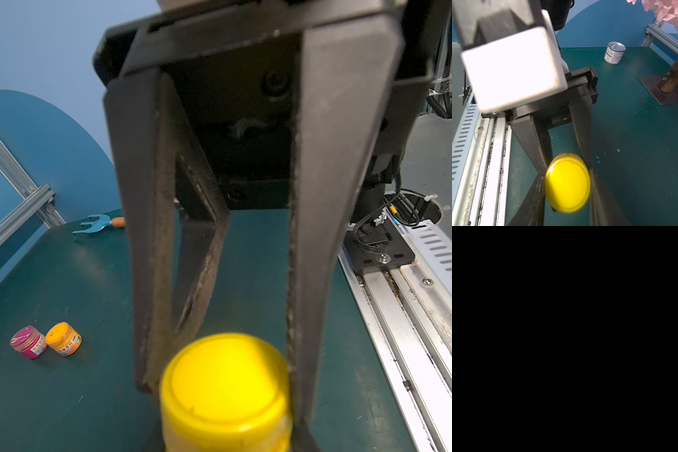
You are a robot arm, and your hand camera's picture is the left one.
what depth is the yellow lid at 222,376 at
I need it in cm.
Approximately 6.7cm.

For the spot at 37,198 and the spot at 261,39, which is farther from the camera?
The spot at 37,198.

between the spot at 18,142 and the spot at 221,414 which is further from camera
The spot at 18,142.

